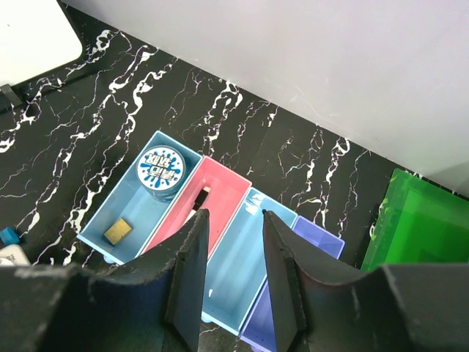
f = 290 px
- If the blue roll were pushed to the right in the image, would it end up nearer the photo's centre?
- Yes
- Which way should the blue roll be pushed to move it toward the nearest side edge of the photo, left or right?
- Left
